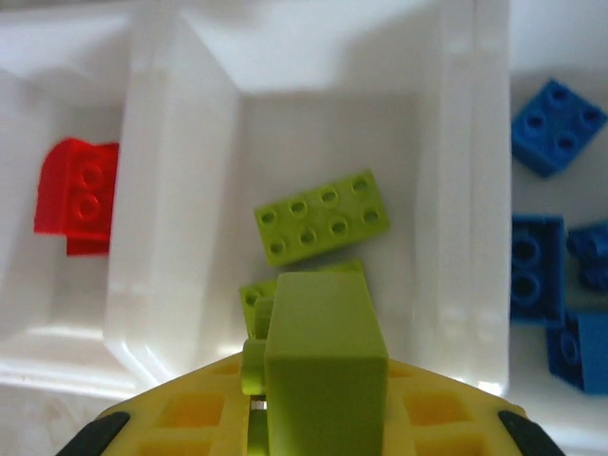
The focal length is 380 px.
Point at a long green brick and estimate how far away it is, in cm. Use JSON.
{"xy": [323, 217], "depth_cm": 18.4}
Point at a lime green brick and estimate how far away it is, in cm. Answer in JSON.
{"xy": [323, 351], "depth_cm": 5.9}
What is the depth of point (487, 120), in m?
0.12
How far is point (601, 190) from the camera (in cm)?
18.1
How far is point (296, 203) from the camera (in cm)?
18.8
